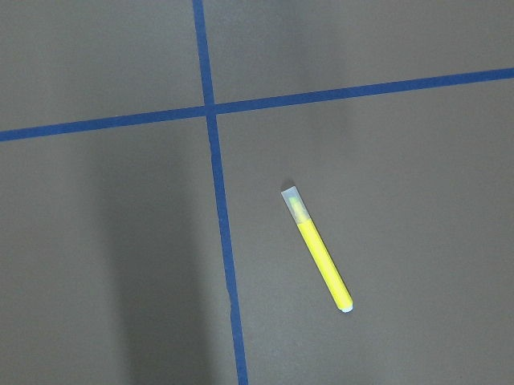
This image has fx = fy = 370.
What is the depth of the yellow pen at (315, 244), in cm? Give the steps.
Actual size ≈ 13.6 cm
Endpoints: (287, 188), (349, 311)
Size in the image = √((349 - 287)² + (311 - 188)²) = 138 px
Depth = focal length × actual size / size in the image = 370 × 13.6 / 138 = 36.5 cm
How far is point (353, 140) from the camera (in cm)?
37.0
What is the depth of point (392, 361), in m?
0.38
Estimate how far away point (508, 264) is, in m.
0.37
